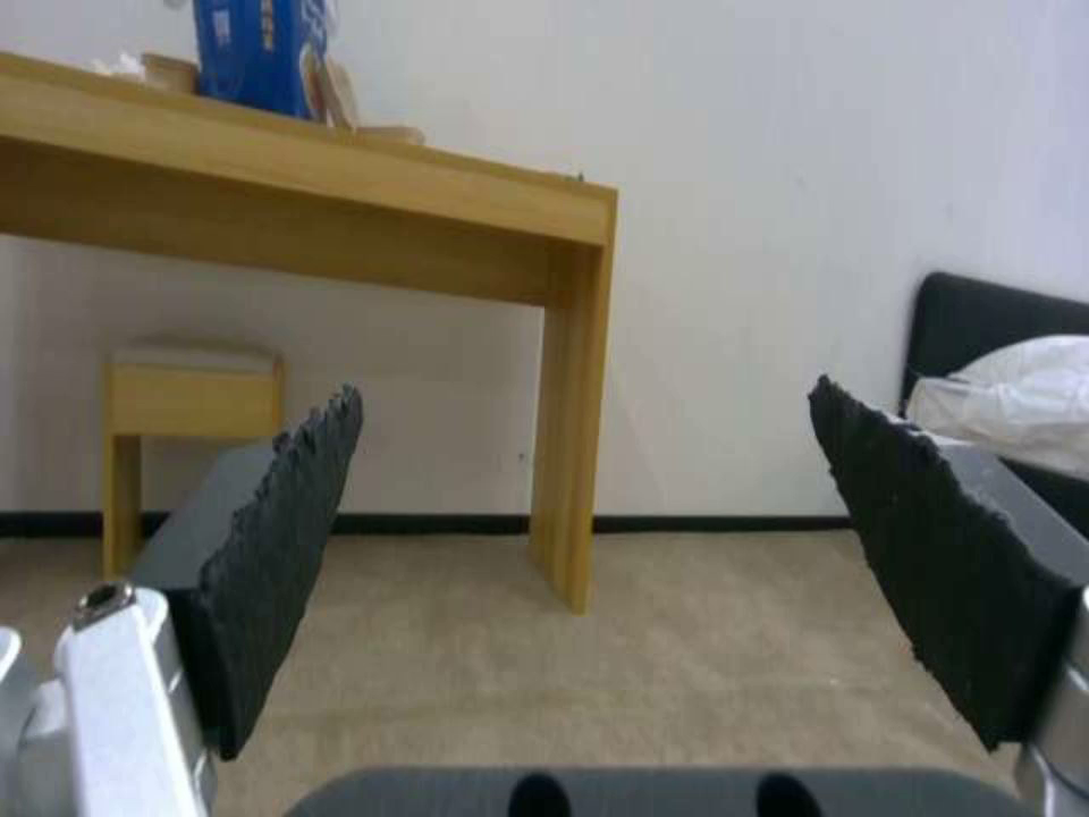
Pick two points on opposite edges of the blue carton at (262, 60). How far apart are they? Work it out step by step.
Real size ≈ 23.5 cm
Edge pixels: (200, 60), (322, 60)
Size in pixels = 322 − 200 = 122 px
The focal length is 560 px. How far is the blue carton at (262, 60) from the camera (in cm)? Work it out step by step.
Distance from the camera = focal length × real size ÷ size in pixels = 560 × 23.5 ÷ 122 = 107.9 cm
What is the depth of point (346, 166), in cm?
114.0
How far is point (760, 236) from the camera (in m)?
1.944
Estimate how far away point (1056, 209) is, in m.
2.410
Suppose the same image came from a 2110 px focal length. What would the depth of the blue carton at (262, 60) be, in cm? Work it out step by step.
Distance from the camera = focal length × real size ÷ size in pixels = 2110 × 23.5 ÷ 122 = 406.4 cm
